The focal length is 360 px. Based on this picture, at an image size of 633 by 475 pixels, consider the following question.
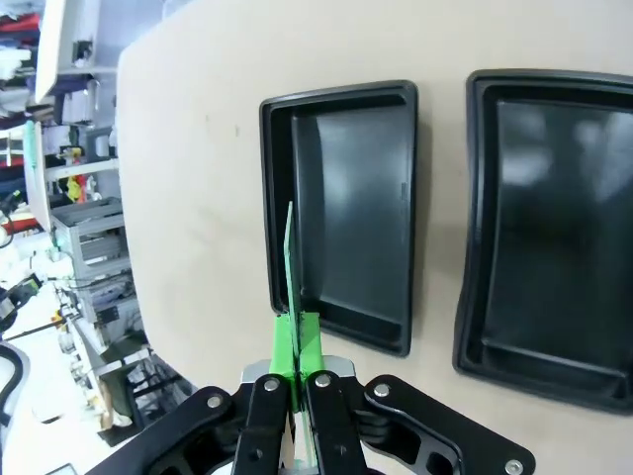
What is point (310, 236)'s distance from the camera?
313 millimetres

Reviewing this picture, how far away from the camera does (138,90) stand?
1.594ft

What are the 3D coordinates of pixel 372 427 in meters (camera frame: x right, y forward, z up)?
(0.016, 0.097, -0.055)

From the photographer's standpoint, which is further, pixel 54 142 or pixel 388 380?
pixel 54 142

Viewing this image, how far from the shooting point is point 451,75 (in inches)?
8.21

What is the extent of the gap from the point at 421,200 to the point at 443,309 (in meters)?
0.081

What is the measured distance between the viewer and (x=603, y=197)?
161 millimetres

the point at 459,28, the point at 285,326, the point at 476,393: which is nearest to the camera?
the point at 285,326

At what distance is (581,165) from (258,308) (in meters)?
0.335

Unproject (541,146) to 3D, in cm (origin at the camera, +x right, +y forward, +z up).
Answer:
(13.5, 18.1, 5.9)

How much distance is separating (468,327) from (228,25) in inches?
14.51

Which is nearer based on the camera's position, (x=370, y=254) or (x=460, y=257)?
(x=460, y=257)

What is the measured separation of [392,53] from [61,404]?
232.2 centimetres

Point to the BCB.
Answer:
(290, 252)

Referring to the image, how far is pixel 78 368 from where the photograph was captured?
1.756 meters

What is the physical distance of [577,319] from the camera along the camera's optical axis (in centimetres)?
18.3

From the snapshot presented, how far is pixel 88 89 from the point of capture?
9.743ft

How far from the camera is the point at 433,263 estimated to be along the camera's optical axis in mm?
248
